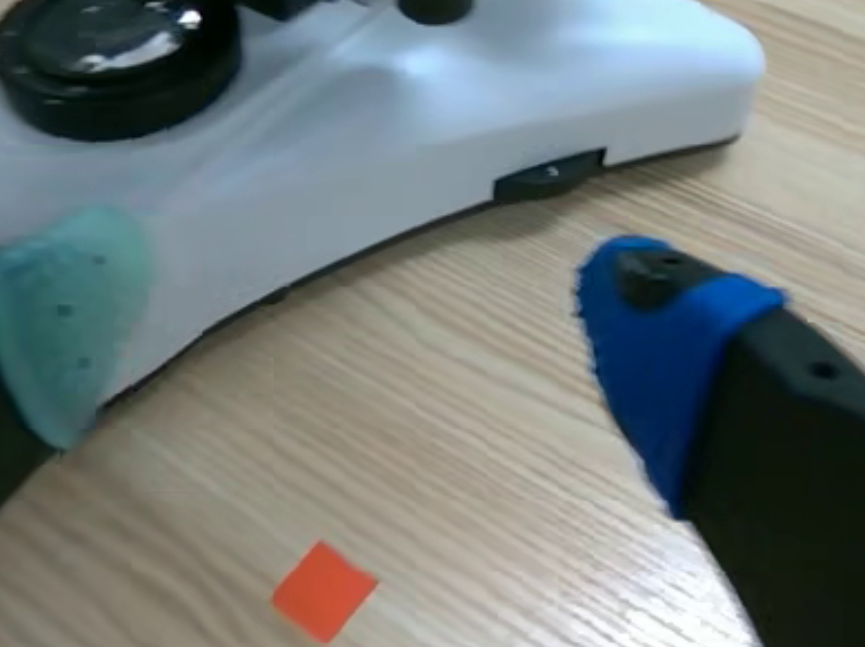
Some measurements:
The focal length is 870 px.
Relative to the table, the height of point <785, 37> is 0.0 centimetres.
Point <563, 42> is 5.2 centimetres above the table.
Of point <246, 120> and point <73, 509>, point <73, 509> is lower.
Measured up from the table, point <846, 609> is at 13.6 centimetres.
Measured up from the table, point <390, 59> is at 6.4 centimetres.
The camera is 22.2 centimetres above the table.
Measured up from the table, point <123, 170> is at 7.0 centimetres.
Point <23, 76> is 8.5 centimetres above the table.
